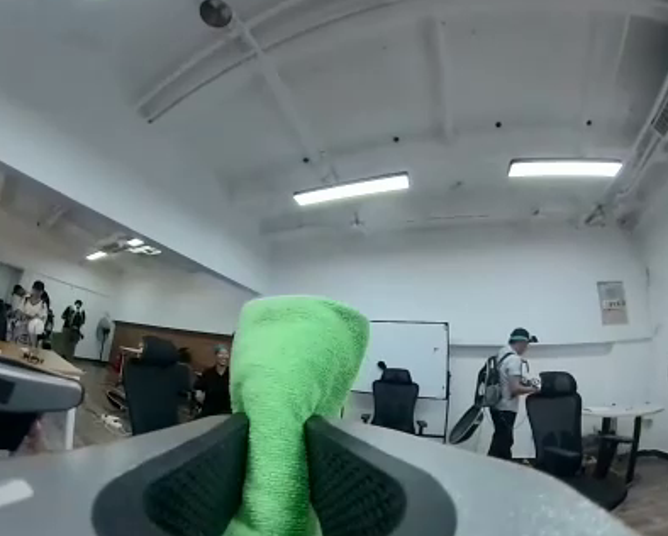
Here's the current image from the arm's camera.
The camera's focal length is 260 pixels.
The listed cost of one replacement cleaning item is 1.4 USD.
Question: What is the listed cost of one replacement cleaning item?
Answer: 1.4 USD

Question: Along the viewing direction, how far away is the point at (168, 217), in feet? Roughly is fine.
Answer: 8 feet

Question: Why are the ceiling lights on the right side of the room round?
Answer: The ceiling light on the right is not round; it is a long, rectangular fixture.

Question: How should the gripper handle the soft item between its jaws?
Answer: It should hold the item with a gentle but secure grip, as the fabric is soft and could slip or bunch up.

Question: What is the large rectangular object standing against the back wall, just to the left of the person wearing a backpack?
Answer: It is a whiteboard.

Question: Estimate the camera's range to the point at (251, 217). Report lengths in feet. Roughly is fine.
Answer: 13 feet

